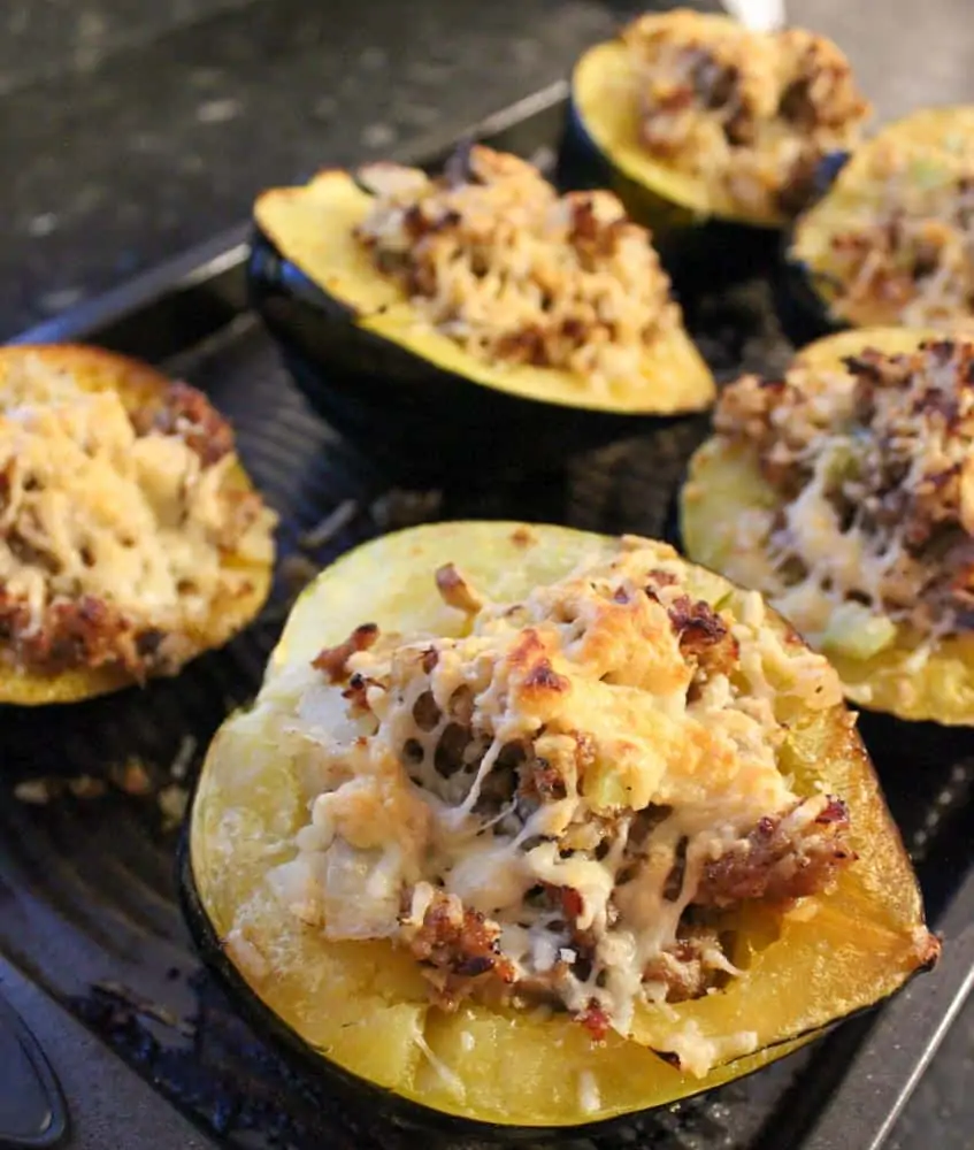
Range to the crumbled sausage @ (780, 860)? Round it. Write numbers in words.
thirty-one centimetres
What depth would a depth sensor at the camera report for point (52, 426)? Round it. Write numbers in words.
thirty-nine centimetres
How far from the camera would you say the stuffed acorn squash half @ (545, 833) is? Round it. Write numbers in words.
thirty-one centimetres
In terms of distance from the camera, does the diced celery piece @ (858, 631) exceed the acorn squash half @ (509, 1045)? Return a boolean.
true
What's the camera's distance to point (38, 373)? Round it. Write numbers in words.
forty-one centimetres
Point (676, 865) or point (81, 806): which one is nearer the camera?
point (676, 865)
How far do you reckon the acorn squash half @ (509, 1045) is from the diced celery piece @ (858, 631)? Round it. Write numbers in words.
twelve centimetres
